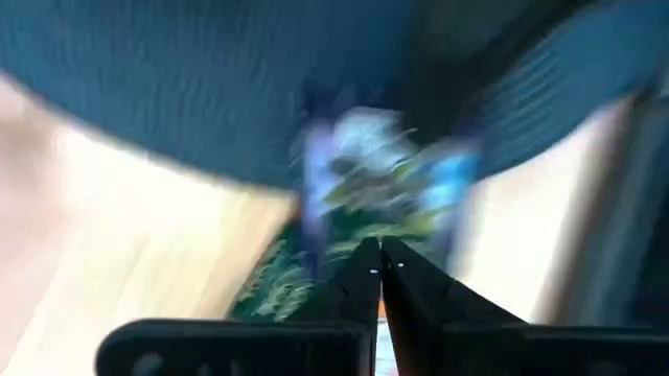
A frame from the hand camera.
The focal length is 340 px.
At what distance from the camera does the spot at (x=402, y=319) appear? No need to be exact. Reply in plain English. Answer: I'd say 7 cm.
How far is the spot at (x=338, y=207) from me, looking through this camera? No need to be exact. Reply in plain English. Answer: Approximately 12 cm.
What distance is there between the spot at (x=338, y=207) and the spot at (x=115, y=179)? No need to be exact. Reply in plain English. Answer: approx 7 cm
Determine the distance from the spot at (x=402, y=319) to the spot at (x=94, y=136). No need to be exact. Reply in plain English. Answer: Just about 11 cm.
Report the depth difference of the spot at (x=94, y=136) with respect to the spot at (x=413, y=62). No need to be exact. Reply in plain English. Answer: -2 cm.
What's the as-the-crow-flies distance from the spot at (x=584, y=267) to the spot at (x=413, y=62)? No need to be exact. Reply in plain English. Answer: ~12 cm
